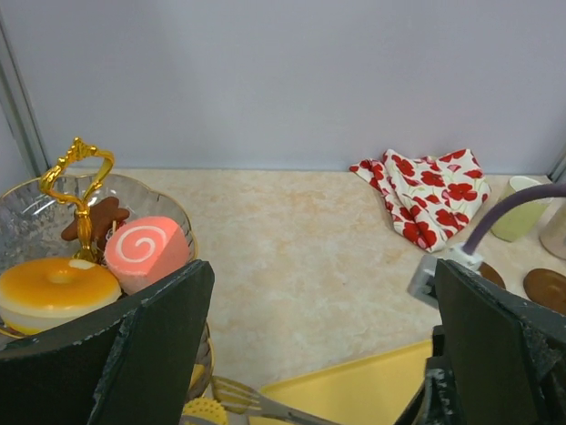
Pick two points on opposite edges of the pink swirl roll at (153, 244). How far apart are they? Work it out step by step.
Physical span ≈ 5.6 cm
Edge pixels: (110, 270), (180, 229)
Span in pixels = sqrt((180 - 110)^2 + (270 - 229)^2) = 81 px
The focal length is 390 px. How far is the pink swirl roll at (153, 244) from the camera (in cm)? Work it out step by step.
Distance from the camera = focal length * physical span / span in pixels = 390 * 5.6 / 81 = 27.0 cm
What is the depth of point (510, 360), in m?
0.092
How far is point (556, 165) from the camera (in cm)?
104.4
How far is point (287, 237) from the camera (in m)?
0.684
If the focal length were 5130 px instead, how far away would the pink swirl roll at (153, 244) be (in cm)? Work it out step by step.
Distance from the camera = focal length * physical span / span in pixels = 5130 * 5.6 / 81 = 354.7 cm
